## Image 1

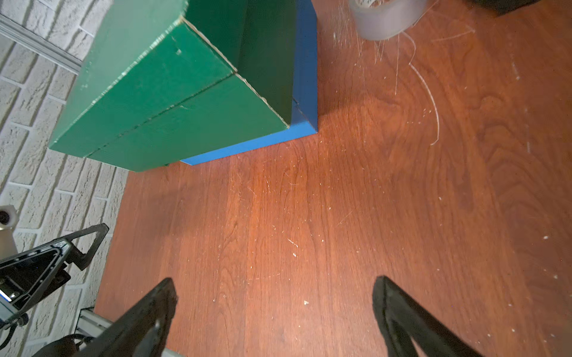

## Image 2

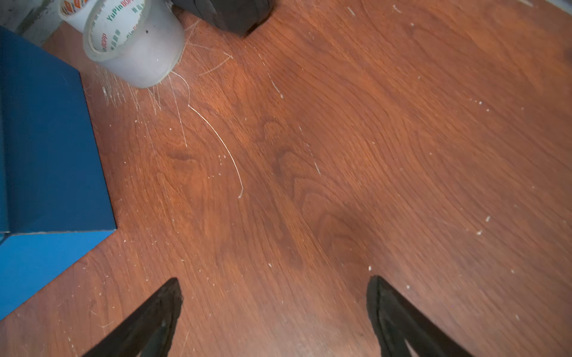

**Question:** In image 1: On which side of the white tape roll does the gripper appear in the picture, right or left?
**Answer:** left

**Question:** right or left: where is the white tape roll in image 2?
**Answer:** left

